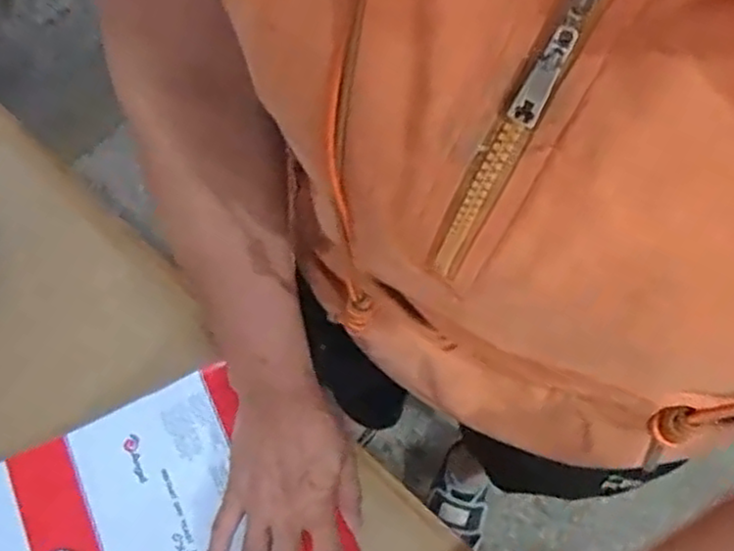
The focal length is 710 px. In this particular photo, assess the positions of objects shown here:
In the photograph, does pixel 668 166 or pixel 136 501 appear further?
pixel 136 501

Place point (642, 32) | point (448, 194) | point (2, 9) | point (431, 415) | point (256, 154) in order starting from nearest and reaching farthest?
point (642, 32)
point (448, 194)
point (256, 154)
point (431, 415)
point (2, 9)

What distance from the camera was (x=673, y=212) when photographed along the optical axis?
174 mm

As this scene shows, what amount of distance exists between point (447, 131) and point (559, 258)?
4.4 centimetres

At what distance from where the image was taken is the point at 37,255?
0.59 meters

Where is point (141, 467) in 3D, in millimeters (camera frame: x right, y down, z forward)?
(-164, 140, 493)

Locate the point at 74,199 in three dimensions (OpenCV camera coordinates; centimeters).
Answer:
(-25.7, -6.5, 61.7)

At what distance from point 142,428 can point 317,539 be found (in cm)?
16.1

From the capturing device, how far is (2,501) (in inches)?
19.22

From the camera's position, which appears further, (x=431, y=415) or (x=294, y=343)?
(x=431, y=415)

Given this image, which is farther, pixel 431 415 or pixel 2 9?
pixel 2 9

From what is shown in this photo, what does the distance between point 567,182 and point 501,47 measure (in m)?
0.04

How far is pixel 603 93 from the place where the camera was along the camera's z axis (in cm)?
18.0

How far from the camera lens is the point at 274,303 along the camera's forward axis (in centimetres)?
41.3

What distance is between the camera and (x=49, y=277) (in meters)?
0.58

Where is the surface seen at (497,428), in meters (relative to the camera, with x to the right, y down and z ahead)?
(0.075, 0.091, 0.417)

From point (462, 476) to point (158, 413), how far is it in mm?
709

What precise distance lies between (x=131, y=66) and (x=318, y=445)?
246 millimetres

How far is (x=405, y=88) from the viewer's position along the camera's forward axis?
7.53 inches

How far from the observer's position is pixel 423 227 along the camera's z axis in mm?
213

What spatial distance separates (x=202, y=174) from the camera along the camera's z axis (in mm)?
358

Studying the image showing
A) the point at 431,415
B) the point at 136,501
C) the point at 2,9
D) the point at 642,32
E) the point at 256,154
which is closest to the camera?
the point at 642,32

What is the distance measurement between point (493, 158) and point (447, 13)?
0.04 meters
